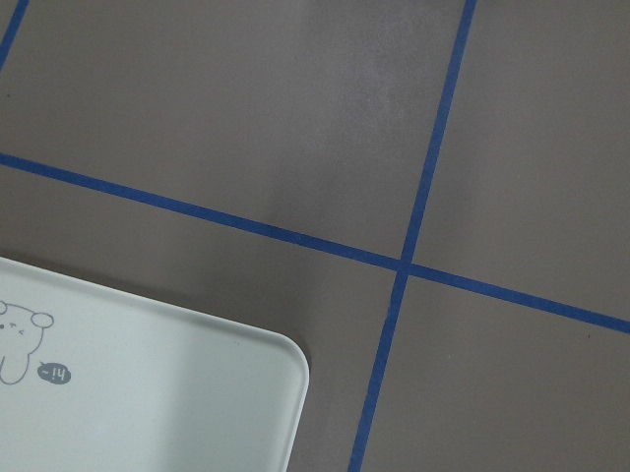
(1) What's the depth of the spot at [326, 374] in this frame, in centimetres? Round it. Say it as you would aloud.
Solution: Thirty-eight centimetres.
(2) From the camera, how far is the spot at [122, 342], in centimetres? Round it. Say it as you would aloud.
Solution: Thirty-eight centimetres.
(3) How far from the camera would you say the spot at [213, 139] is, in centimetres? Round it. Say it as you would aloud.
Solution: Forty centimetres.
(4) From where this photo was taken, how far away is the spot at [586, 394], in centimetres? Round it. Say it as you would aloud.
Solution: Thirty-eight centimetres.
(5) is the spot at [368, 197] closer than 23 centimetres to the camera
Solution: No.
